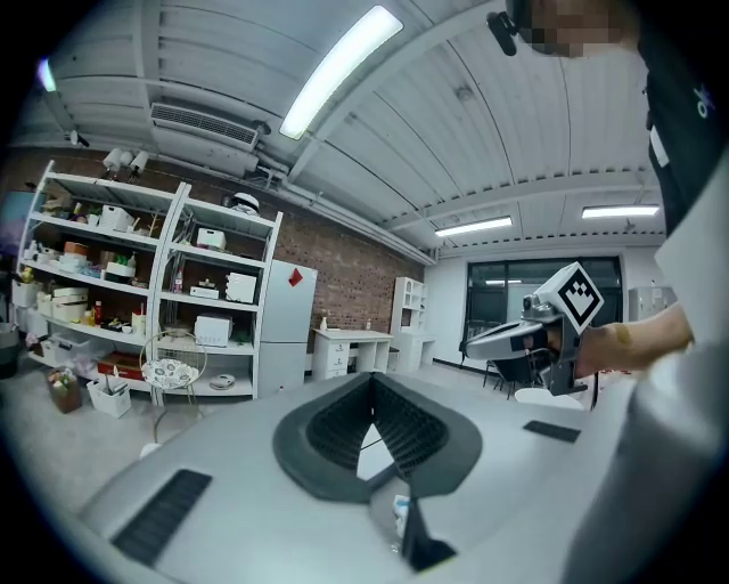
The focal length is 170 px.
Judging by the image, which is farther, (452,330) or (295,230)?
(452,330)

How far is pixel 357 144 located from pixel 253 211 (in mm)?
1302

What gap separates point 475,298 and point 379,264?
98.51 inches

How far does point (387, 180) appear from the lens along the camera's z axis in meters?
2.10

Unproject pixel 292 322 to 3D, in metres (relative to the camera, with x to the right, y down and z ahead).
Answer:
(-0.806, 0.340, 1.740)

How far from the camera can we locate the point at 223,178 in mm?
1590

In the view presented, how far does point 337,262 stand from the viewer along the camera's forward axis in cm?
278.5

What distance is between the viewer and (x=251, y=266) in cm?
150.7

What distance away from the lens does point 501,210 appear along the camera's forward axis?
2.14 m

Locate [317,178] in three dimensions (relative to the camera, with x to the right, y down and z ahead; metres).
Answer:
(-0.720, -1.607, 2.161)

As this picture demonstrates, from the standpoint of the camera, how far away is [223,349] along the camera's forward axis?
1.24 m

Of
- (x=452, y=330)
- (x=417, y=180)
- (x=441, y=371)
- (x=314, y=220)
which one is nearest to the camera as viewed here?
(x=417, y=180)

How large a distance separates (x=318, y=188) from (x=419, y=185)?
1.51 m

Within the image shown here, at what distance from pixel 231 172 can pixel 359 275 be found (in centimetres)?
247.6

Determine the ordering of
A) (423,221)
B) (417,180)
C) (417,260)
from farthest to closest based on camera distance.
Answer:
(417,260) > (423,221) > (417,180)

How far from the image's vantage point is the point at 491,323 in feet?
11.16

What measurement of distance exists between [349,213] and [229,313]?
2.06 meters

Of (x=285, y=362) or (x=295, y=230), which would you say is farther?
(x=295, y=230)

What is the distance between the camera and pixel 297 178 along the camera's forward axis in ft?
7.07

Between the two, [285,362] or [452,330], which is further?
[452,330]

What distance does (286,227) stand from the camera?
7.298 ft

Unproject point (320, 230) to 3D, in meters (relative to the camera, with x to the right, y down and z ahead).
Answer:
(-0.735, -0.937, 2.571)

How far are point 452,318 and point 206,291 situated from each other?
4.40m
